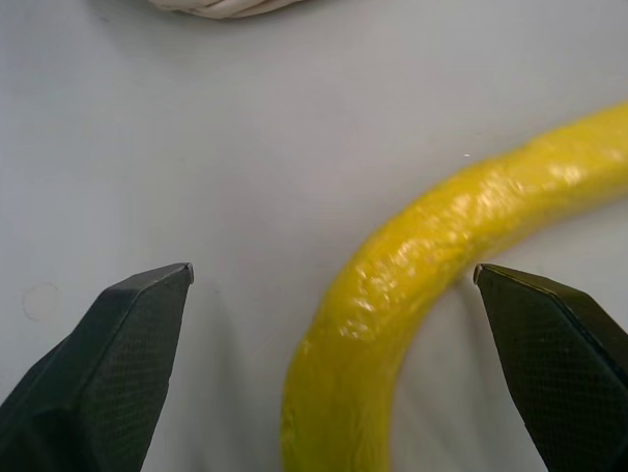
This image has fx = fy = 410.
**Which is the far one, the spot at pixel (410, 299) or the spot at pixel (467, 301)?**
spot at pixel (467, 301)

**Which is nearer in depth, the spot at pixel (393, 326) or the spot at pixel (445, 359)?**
spot at pixel (393, 326)

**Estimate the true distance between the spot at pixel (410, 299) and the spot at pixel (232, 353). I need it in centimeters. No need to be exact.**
6

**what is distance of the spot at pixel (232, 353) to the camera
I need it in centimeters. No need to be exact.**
12

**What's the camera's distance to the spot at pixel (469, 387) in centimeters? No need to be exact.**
11

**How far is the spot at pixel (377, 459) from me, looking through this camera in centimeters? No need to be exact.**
9

